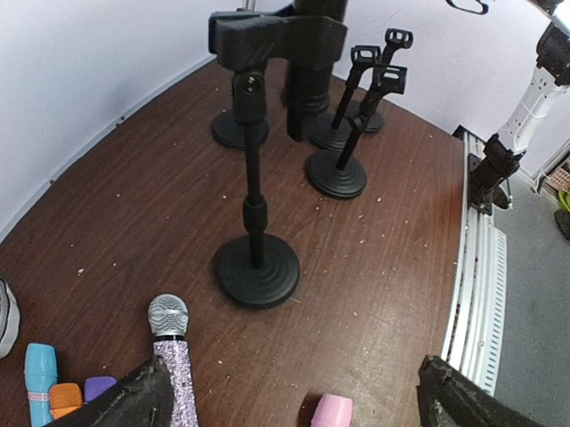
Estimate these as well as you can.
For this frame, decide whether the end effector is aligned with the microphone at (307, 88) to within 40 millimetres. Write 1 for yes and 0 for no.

0

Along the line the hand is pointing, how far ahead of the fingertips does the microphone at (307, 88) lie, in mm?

It's 148 millimetres.

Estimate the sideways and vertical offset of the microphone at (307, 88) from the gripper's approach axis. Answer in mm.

It's 7 millimetres to the right and 91 millimetres up in the gripper's frame.

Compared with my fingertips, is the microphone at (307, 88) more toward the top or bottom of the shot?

The microphone at (307, 88) is closer to the top edge than the fingertips.

